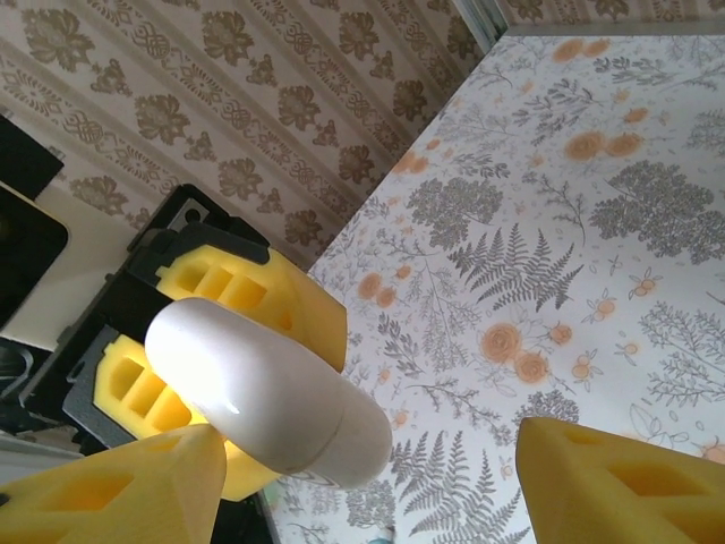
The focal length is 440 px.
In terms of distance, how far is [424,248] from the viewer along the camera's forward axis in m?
0.567

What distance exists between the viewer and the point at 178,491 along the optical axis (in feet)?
0.238

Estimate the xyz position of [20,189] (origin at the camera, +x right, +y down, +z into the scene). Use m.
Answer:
(-0.101, -0.024, 0.127)

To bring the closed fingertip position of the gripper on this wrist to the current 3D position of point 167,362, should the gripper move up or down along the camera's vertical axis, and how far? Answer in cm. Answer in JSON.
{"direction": "up", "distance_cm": 1.8}

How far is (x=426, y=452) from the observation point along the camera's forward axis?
16.64 inches

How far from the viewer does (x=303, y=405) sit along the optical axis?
7.9cm

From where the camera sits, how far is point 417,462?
0.423 metres

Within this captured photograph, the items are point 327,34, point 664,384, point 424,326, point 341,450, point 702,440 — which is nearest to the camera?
point 341,450

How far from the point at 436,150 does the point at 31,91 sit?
52.6cm

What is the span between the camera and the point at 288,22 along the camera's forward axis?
619 millimetres

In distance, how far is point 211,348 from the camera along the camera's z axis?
0.083 meters

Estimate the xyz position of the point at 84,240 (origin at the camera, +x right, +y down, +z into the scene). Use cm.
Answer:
(-9.4, -1.0, 14.7)

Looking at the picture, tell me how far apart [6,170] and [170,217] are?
0.053m

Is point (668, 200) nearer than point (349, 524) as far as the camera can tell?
Yes

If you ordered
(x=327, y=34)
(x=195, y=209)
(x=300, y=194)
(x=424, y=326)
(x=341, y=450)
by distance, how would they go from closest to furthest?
(x=341, y=450) < (x=195, y=209) < (x=424, y=326) < (x=327, y=34) < (x=300, y=194)

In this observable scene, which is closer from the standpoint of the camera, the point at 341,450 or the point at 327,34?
the point at 341,450

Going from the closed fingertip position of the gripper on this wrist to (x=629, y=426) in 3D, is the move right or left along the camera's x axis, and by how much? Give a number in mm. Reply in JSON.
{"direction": "right", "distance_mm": 195}

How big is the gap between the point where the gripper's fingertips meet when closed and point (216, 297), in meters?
0.064

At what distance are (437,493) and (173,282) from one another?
350mm

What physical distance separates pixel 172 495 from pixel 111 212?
653mm

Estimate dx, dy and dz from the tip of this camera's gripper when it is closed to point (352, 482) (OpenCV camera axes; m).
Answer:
(-0.004, 0.009, 0.001)

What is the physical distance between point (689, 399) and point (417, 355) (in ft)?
0.812

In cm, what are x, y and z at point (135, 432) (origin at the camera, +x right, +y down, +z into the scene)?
(-6.0, 4.2, 11.4)

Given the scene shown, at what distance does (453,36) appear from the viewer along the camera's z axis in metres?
0.740

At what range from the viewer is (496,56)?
26.73 inches

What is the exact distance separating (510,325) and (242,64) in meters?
0.501
